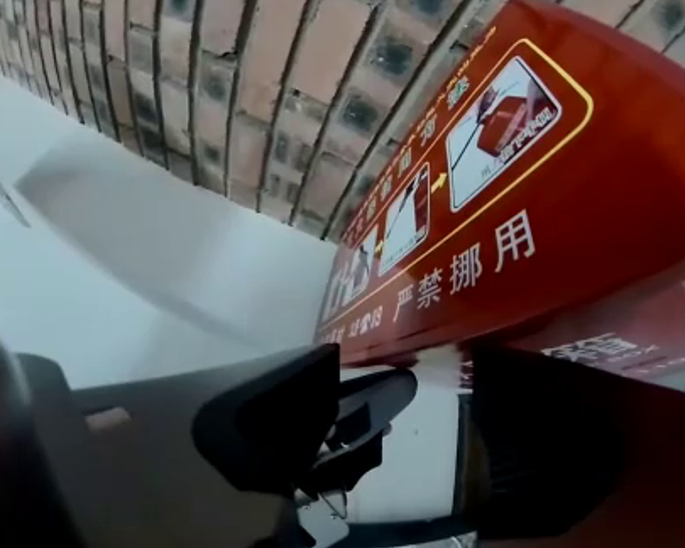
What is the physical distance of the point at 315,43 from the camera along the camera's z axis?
18.6 centimetres

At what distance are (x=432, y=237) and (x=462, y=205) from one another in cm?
2.1

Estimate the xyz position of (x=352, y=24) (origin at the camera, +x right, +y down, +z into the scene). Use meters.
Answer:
(-0.005, -0.216, 0.162)

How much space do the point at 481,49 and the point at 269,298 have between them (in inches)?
16.89

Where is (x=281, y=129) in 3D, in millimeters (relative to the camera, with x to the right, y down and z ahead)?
(-82, -171, 284)

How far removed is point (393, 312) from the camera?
0.13m

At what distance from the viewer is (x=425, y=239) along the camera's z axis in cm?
11.7

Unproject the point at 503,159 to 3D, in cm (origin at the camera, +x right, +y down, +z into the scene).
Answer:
(5.7, -4.0, 7.3)

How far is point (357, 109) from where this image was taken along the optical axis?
0.774 feet

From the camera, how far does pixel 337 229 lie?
0.43 meters

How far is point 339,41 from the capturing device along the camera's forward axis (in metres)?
0.18

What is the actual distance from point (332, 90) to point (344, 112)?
2.7 cm

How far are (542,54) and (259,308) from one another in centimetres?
45.4

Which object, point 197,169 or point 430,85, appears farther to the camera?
point 197,169

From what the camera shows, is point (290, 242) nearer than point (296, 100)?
No

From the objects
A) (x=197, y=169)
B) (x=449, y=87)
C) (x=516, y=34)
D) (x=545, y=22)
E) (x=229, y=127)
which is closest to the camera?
(x=545, y=22)

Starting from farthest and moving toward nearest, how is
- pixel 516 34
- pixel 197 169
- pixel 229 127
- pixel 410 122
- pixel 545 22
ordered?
pixel 197 169
pixel 229 127
pixel 410 122
pixel 516 34
pixel 545 22

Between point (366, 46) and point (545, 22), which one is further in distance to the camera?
point (366, 46)

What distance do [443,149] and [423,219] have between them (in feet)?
0.15

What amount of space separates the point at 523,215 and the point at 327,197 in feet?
1.09

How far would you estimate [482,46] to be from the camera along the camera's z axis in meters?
0.10

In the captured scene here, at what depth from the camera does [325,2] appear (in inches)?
5.92

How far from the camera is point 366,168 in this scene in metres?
0.30
